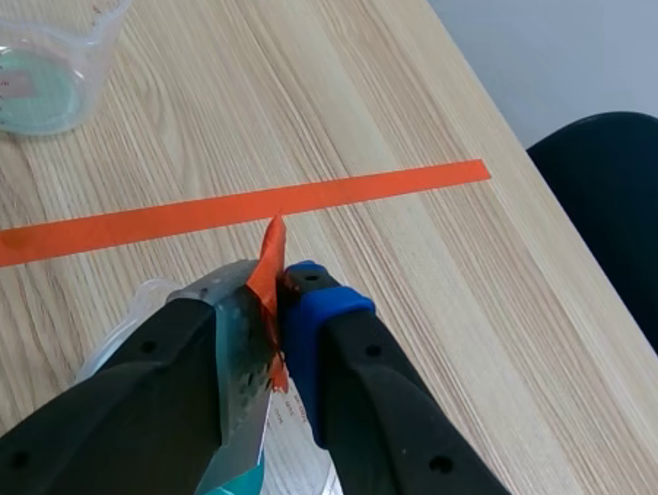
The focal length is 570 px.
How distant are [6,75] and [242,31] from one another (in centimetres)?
20.6

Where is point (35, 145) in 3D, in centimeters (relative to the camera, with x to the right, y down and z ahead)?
(-15.9, -5.5, 31.1)

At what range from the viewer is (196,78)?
1.272 feet

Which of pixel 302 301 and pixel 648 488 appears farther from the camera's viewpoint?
pixel 648 488

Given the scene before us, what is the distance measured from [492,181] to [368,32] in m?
0.168

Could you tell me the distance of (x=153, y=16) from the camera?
40.0cm

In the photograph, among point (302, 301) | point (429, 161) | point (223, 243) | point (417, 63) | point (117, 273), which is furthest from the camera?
point (417, 63)

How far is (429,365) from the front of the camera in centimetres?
35.1

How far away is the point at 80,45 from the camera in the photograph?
0.252 metres

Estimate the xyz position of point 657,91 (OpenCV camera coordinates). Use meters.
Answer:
(0.572, -0.272, 0.994)

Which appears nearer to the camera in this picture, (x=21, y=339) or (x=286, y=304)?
(x=286, y=304)

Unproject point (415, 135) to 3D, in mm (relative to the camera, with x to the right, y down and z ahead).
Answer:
(68, -89, 458)

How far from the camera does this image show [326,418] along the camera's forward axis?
0.104 meters

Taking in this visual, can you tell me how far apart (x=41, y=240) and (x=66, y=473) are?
254 mm

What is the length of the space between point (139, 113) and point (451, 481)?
335 mm

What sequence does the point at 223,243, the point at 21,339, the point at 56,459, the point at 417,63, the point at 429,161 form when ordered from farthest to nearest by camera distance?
the point at 417,63 → the point at 429,161 → the point at 223,243 → the point at 21,339 → the point at 56,459

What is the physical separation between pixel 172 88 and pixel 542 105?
861 millimetres

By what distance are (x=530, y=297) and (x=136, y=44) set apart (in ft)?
1.074

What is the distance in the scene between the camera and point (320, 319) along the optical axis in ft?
0.332

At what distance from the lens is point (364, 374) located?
8.3cm

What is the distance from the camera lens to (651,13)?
89.3cm

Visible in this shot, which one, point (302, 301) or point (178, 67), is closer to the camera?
point (302, 301)

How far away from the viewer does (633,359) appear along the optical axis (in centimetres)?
44.0
